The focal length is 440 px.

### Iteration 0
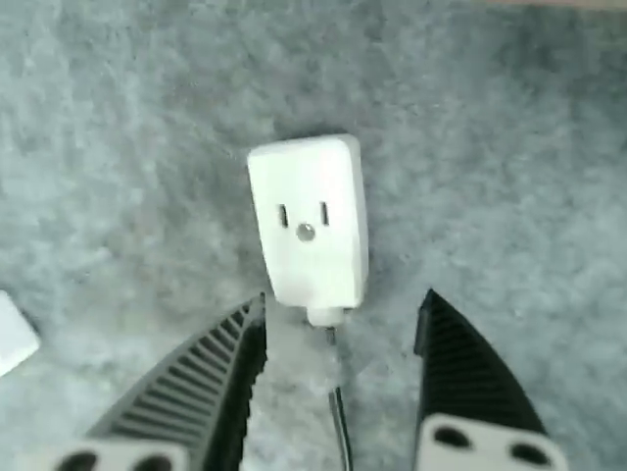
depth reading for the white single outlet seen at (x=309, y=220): 124 millimetres.
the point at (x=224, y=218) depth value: 150 millimetres.

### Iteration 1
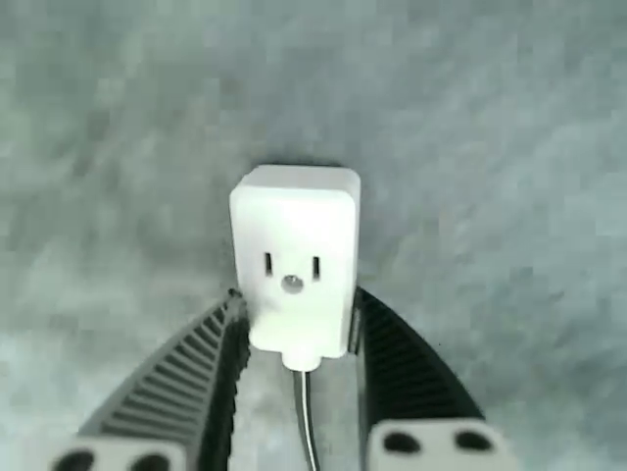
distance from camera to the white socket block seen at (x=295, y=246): 102 millimetres.
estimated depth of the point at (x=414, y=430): 75 millimetres.
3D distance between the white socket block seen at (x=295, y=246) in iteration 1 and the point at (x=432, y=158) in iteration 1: 42 millimetres.
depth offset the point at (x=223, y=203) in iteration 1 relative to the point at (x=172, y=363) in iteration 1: 24 millimetres.
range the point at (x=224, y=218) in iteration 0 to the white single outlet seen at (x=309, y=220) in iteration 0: 39 millimetres.
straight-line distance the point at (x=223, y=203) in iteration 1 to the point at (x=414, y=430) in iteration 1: 73 millimetres.
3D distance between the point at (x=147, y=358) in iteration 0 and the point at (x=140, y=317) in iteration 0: 17 millimetres.
